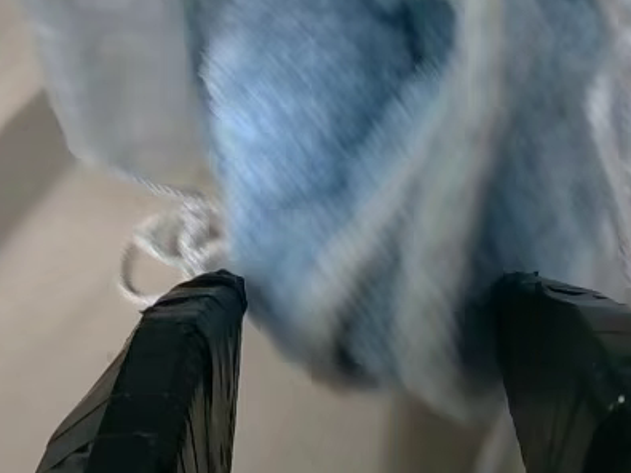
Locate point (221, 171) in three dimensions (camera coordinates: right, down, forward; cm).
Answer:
(-1.6, -1.1, 10.9)

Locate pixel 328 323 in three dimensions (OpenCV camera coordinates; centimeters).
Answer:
(0.2, 1.2, 8.7)

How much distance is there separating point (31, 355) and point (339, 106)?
137 millimetres

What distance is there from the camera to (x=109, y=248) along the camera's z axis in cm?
20.0

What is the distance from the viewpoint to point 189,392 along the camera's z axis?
0.217 ft

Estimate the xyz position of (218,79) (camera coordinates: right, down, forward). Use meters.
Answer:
(-0.017, -0.027, 0.108)

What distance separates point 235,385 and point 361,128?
41 mm

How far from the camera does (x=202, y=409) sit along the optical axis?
0.225ft

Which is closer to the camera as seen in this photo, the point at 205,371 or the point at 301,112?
the point at 205,371

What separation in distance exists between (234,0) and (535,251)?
63 millimetres

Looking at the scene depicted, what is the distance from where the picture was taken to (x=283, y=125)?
0.098 metres

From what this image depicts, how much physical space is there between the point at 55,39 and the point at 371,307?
76mm

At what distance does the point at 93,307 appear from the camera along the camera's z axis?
0.186 meters

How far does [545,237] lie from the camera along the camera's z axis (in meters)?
0.094

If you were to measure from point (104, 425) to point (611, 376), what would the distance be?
0.172ft

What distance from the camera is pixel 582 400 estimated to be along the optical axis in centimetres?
6.9

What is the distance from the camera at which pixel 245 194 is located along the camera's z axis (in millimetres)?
102

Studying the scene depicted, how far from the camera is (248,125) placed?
0.103 metres

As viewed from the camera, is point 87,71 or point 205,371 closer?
point 205,371

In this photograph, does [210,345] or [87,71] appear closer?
[210,345]
